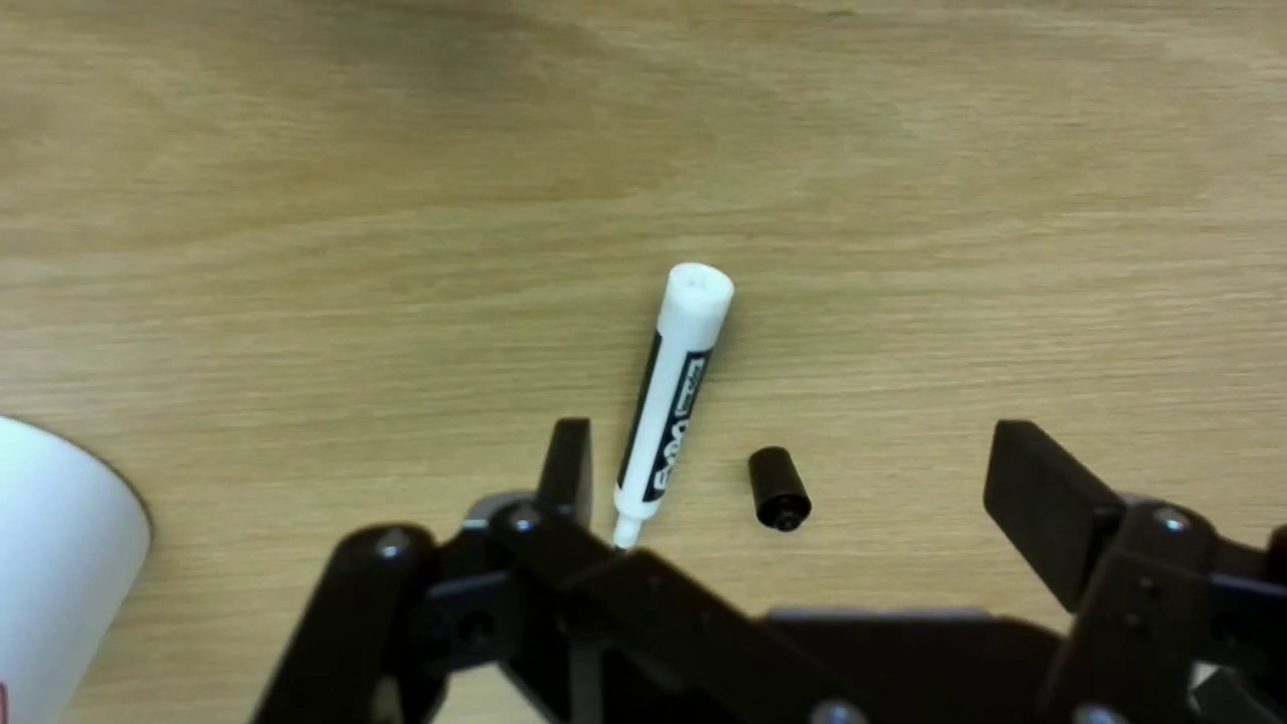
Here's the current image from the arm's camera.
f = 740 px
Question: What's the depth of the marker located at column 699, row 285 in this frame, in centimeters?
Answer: 20.4cm.

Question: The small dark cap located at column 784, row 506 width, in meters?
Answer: 0.017m.

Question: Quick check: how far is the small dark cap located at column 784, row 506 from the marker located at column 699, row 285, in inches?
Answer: 3.4in.

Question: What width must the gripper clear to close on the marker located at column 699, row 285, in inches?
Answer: 0.6in.

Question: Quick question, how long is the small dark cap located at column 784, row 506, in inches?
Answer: 1.2in.

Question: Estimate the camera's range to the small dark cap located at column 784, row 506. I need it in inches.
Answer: 9.6in.

